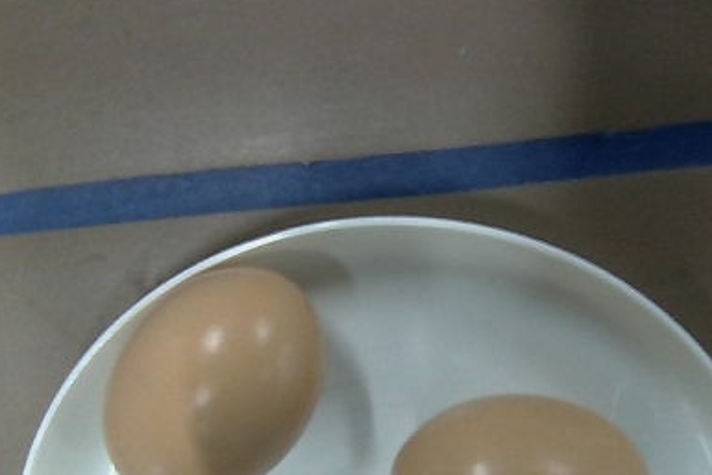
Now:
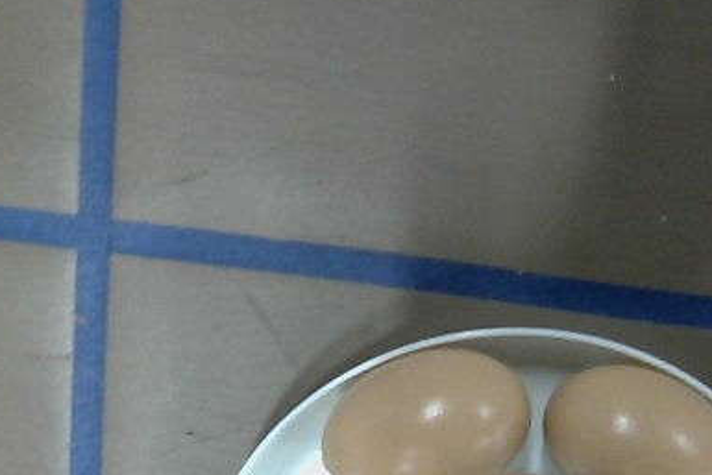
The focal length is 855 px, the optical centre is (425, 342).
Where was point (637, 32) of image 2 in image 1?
out of view
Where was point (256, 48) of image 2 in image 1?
out of view
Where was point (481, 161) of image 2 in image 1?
[217, 33]
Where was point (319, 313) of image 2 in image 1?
[81, 272]
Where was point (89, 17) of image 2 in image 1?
out of view
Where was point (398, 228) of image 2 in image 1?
[142, 143]
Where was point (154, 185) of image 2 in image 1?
out of view
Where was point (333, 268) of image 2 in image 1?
[81, 213]
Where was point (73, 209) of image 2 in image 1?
out of view
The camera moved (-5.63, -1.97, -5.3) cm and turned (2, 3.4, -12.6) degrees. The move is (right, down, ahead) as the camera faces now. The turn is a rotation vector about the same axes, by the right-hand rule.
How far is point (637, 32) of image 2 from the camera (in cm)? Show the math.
In image 1: out of view, so can't triangulate
Depth ≈ 22.8 cm
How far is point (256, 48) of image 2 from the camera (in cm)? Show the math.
In image 1: out of view, so can't triangulate
Depth ≈ 23.1 cm
